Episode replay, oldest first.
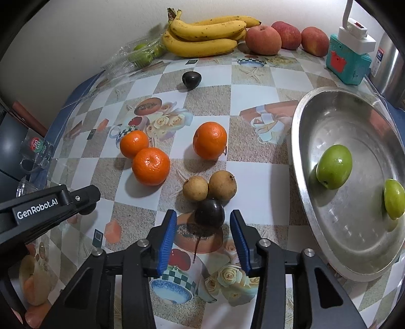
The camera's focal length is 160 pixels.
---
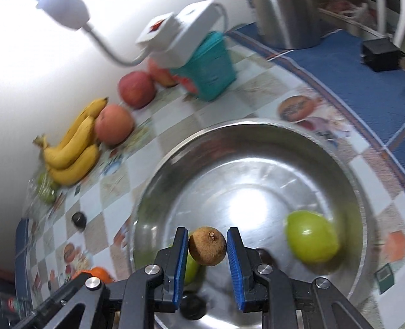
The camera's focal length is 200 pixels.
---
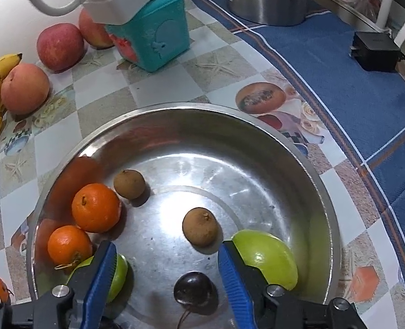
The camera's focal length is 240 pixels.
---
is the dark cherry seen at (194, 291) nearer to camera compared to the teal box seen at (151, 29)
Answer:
Yes
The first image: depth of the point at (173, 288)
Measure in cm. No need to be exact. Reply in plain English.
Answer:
Along the camera's viewing axis, the point at (173, 288) is 12 centimetres out.
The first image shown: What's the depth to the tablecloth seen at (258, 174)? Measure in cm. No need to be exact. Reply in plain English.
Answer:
The tablecloth seen at (258, 174) is at a depth of 15 centimetres.
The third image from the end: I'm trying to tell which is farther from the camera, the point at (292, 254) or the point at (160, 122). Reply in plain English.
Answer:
Out of the point at (292, 254) and the point at (160, 122), the one further from the camera is the point at (160, 122).
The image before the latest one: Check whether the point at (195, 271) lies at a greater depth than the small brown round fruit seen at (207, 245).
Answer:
Yes
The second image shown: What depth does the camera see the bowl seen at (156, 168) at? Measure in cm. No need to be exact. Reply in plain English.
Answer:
Seen from the camera, the bowl seen at (156, 168) lies at a depth of 22 centimetres.
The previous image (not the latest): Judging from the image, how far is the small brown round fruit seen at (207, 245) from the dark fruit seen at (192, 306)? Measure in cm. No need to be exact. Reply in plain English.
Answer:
The distance of the small brown round fruit seen at (207, 245) from the dark fruit seen at (192, 306) is about 9 centimetres.
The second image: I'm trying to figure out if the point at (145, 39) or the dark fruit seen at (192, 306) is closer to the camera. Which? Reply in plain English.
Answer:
The point at (145, 39) and the dark fruit seen at (192, 306) differ in depth, and the closer of them is the dark fruit seen at (192, 306).
